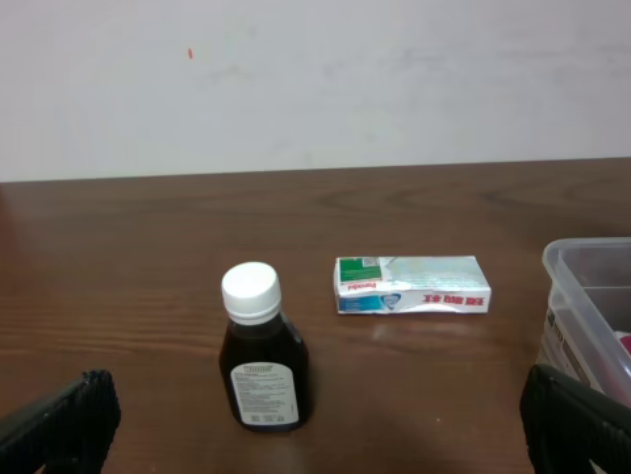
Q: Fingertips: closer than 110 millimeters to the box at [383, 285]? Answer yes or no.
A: No.
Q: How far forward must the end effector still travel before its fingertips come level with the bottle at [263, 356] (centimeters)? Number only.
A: 10.9
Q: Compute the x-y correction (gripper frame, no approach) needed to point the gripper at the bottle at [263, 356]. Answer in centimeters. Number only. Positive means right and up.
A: (-2.4, -8.7)
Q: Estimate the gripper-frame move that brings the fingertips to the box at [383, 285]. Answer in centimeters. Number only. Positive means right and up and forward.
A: (5.8, -10.9, 21.4)
